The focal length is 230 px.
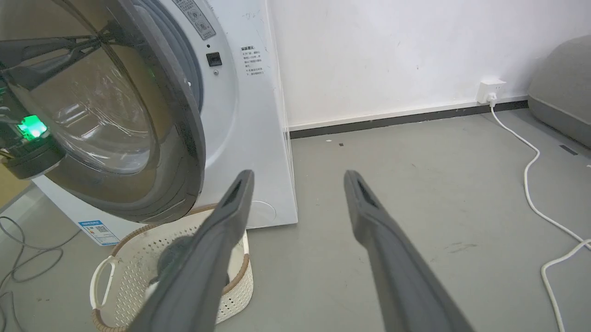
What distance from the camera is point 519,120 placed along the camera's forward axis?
0.958 meters

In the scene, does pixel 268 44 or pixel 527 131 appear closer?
pixel 268 44

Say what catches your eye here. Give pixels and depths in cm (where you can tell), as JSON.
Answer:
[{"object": "wall socket", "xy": [491, 87], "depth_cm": 94.8}, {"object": "door", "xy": [184, 138]}, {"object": "basket", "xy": [124, 272], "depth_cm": 49.4}]

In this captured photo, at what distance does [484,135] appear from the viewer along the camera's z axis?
911 millimetres

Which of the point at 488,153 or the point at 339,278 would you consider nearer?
the point at 339,278

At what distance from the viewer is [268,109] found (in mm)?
437

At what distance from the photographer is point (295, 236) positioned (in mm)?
653

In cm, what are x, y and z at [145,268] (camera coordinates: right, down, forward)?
(-37.5, 26.1, 55.3)

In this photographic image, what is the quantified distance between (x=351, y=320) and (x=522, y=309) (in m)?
0.353

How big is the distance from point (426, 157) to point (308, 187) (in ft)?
1.544

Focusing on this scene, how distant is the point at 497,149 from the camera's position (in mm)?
836

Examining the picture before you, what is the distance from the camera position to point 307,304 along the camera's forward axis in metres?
0.505

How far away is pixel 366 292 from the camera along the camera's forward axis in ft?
1.672

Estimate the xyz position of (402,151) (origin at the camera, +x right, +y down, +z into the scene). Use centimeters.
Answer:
(43.0, -4.8, 90.5)

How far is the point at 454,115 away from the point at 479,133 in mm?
159

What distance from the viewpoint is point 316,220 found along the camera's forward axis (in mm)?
691

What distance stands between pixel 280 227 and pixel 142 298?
1.239 ft
